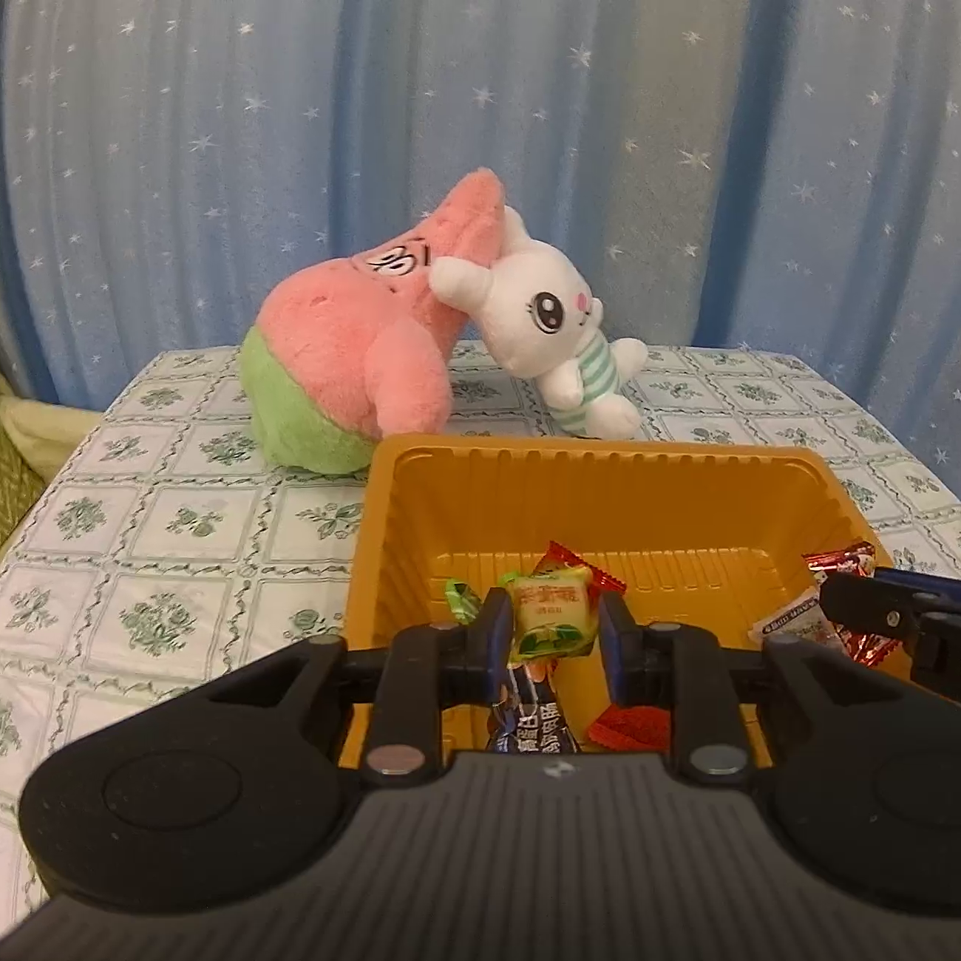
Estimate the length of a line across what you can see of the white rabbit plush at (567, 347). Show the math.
Actual size: about 15.7 cm
Edge pixels: (491, 265), (639, 425)
Size in the image = sqrt((639 - 491)^2 + (425 - 265)^2) = 218 px
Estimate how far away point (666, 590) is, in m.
0.310
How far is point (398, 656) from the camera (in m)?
0.086
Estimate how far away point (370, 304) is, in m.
0.320
